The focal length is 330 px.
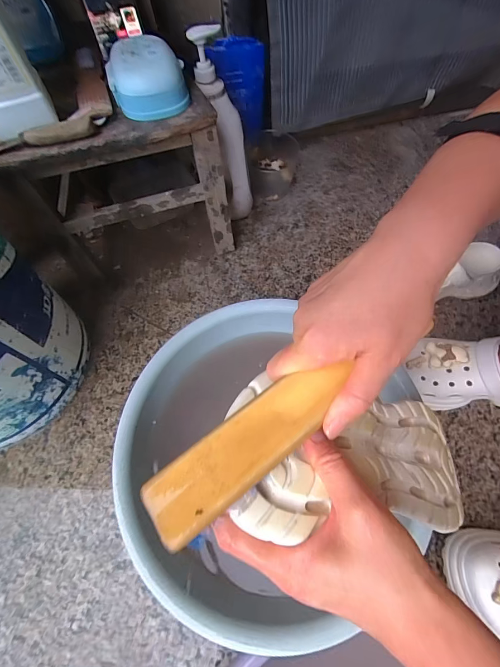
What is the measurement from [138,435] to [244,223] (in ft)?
1.492

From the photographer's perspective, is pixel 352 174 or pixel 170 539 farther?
pixel 352 174

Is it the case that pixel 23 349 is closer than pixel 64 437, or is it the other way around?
pixel 23 349

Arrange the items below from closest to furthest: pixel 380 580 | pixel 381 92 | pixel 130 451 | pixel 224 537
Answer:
pixel 380 580 < pixel 224 537 < pixel 130 451 < pixel 381 92

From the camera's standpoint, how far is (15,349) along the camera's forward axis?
40.3cm

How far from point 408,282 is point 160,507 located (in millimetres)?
185

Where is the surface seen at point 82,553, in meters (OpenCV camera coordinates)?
(-0.209, 0.273, 0.457)

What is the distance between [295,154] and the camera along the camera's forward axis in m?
0.758

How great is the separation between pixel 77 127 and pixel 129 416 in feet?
1.131

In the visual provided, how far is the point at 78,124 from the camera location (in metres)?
0.380

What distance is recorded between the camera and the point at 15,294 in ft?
1.320

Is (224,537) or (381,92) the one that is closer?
(224,537)

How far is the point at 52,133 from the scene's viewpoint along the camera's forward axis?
37.6cm

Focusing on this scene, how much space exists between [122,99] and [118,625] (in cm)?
63.0

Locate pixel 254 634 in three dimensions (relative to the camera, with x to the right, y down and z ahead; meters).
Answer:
(0.006, 0.255, 0.310)

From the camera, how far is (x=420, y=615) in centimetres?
17.3

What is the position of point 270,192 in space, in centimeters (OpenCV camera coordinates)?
(4.7, -31.6, 70.0)

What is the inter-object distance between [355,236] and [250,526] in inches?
22.69

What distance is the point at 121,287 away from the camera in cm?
62.6

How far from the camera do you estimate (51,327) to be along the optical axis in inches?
18.29

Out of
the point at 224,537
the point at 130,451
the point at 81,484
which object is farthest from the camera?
the point at 81,484

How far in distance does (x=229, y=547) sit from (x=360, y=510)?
0.078 meters

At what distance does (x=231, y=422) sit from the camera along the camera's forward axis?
0.203 m
